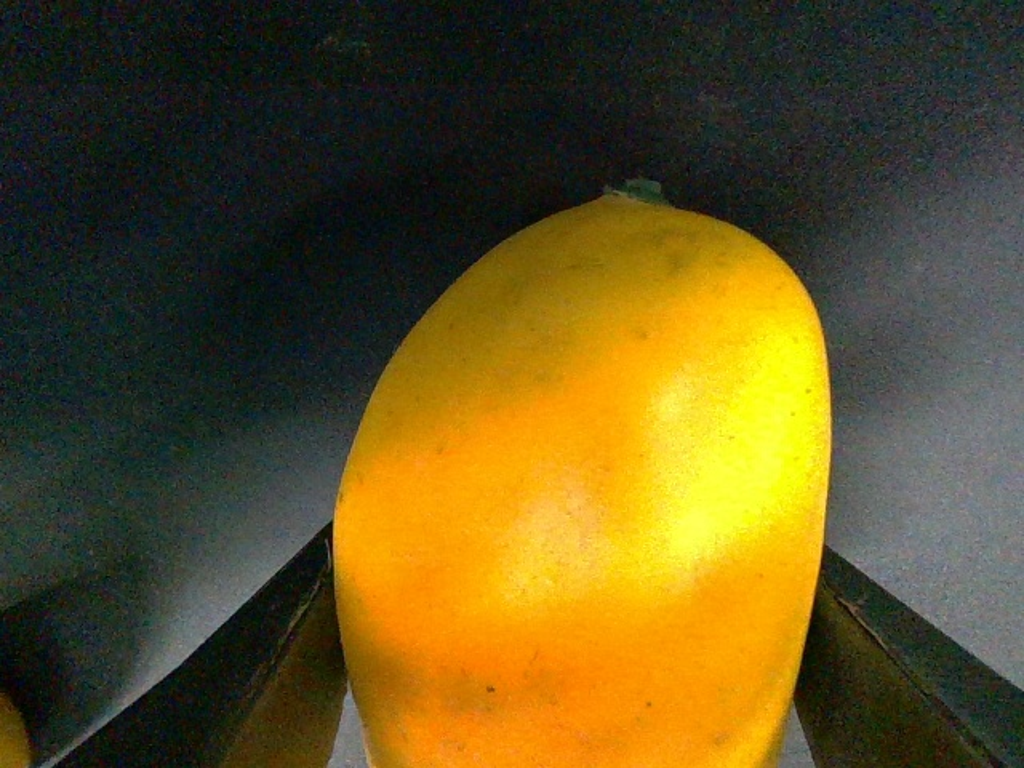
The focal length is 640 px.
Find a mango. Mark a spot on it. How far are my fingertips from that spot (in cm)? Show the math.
Where the fingertips would meet: at (562, 535), depth ≈ 10.0 cm
Mango: at (584, 496), depth ≈ 6.4 cm
Ahead = object depth - fingertip depth = 6.4 - 10.0 = -3.6 cm
Right of the fingertips ≈ -0.1 cm
Down from the fingertips ≈ -1.2 cm
Straight-line distance = √(ahead² + right² + down²) = √((-3.6)² + (-0.1)² + (-1.2)²) = 3.8 cm
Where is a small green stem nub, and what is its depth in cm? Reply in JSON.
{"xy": [640, 192], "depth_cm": 9.1}
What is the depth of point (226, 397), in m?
0.12
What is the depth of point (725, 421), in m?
0.07
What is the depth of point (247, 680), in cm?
6.4
